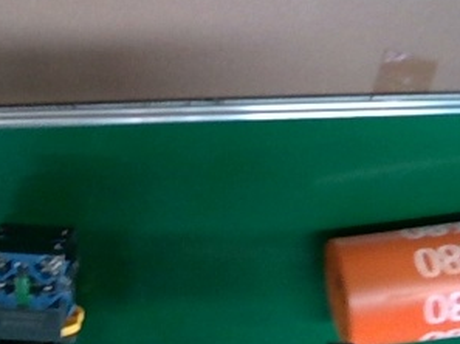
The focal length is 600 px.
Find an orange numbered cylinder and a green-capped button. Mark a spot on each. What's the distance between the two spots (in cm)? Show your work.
Orange numbered cylinder: pixel (443, 282), depth ~ 23.6 cm
Green-capped button: pixel (25, 298), depth ~ 23.2 cm
Difference in the image plane ~ 16.4 cm
Depth difference = 23.6 - 23.2 = 0.4 cm
Straight-line distance = sqrt(difference in the image plane**2 + depth difference**2) = sqrt(16.4**2 + 0.4**2) = 16.4 cm
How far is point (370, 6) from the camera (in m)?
0.297
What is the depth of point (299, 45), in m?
0.303
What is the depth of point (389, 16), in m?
0.299
